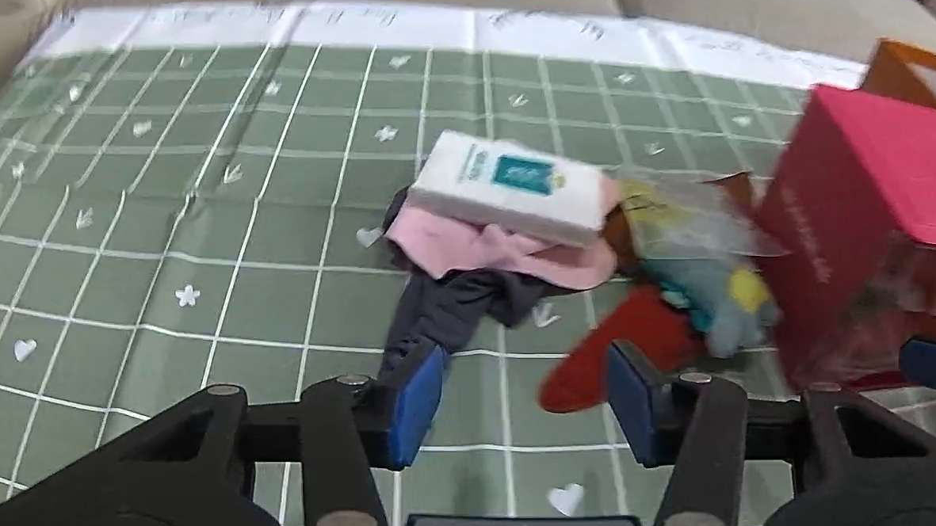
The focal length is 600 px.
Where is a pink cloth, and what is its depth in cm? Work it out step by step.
Position in the image: (497, 252)
Edges: (385, 233), (613, 275)
Span in the image = √((613 - 385)² + (275 - 233)²) = 232 px
Real span ≈ 12.1 cm
Distance from the camera = focal length · real span / span in the image = 600 · 12.1 / 232 = 31.3 cm
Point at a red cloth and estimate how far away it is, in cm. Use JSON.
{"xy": [647, 322], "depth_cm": 27.4}
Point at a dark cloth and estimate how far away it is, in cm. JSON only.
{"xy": [453, 311], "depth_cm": 27.5}
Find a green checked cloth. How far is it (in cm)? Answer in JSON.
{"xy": [124, 192], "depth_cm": 31.0}
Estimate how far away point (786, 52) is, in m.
0.579
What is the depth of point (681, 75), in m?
0.497
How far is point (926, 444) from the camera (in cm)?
6.8
